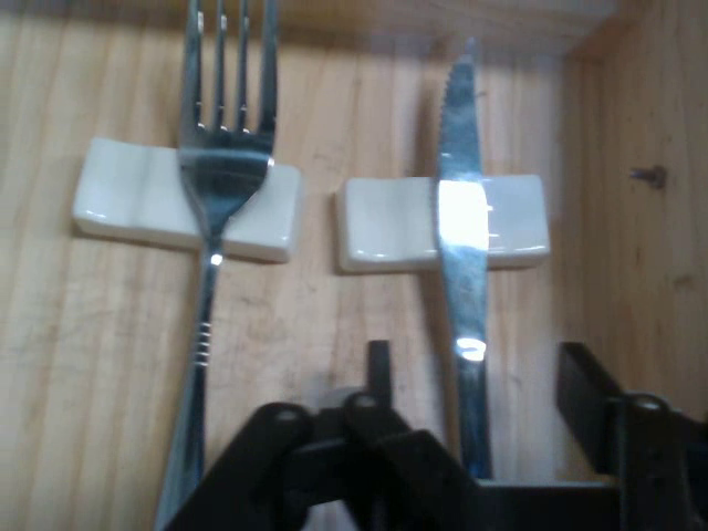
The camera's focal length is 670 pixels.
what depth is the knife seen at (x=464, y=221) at Roughly 232 millimeters.
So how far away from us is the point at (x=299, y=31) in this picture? Close to 261 millimeters.
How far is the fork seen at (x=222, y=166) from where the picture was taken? I'd say 222 millimeters.
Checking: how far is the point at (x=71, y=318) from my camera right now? 227 millimeters.
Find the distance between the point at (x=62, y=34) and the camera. Around 252 millimeters.
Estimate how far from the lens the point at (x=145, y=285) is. It's 232 millimeters away.
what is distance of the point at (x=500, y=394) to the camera 233 millimeters or so.
